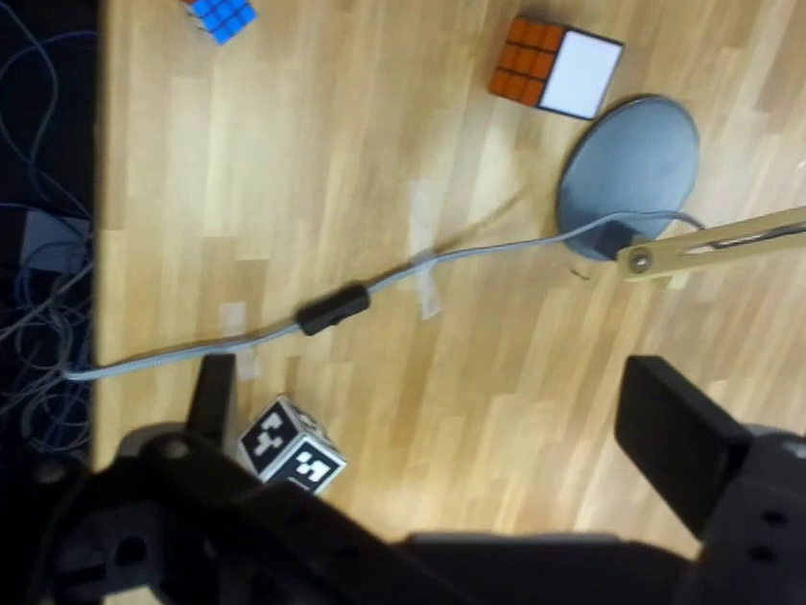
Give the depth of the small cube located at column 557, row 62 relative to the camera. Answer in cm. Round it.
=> 47 centimetres
